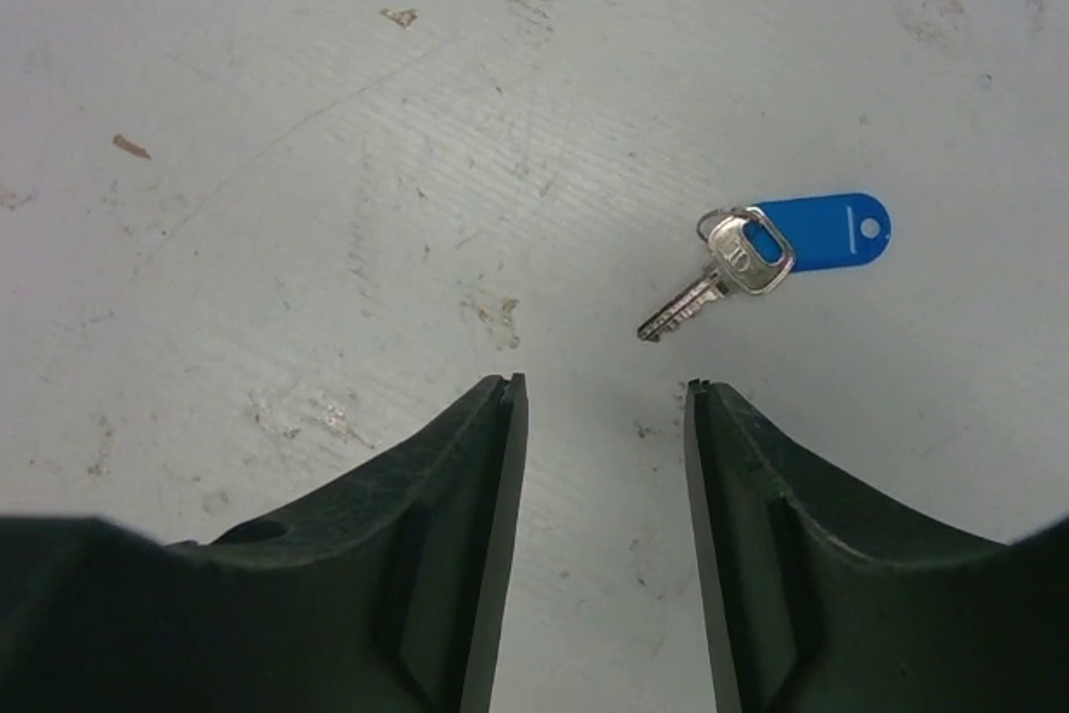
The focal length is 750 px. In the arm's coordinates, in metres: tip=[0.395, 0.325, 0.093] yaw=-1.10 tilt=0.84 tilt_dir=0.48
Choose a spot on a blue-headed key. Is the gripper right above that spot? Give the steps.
Blue-headed key: pixel (767, 239)
Spot straight below the gripper: (610, 348)
Offset right in the image ≈ 0.047 m
Offset up in the image ≈ 0.033 m
Image right, in the arm's axes = (cos(yaw), sin(yaw)) = (cos(-1.10), sin(-1.10)) = (0.454, -0.891)
Image up, in the arm's axes = (-sin(yaw), cos(yaw)) = (0.891, 0.454)
Move = offset right × image right + offset up × image up = 0.047 × (0.454, -0.891) + 0.033 × (0.891, 0.454) = (0.051, -0.027) m
Goal = tip + move = (0.395, 0.325) + (0.051, -0.027) = (0.446, 0.298) m
Distance to move = √(0.051² + (-0.027)²) = 0.058 m
Lined up (within 0.02 m)? 0.058 ≥ 0.02, so no
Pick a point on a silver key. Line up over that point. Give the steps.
Silver key: pixel (738, 273)
Spot straight below the gripper: (610, 348)
Offset right in the image ≈ 0.039 m
Offset up in the image ≈ 0.023 m
Image right, in the arm's axes = (cos(yaw), sin(yaw)) = (cos(-1.10), sin(-1.10)) = (0.454, -0.891)
Image up, in the arm's axes = (-sin(yaw), cos(yaw)) = (0.891, 0.454)
Move = offset right × image right + offset up × image up = 0.039 × (0.454, -0.891) + 0.023 × (0.891, 0.454) = (0.038, -0.024) m
Goal = tip + move = (0.395, 0.325) + (0.038, -0.024) = (0.433, 0.301) m
Distance to move = √(0.038² + (-0.024)²) = 0.045 m
Lined up before the move (within 0.02 m)? 0.045 ≥ 0.02, so no
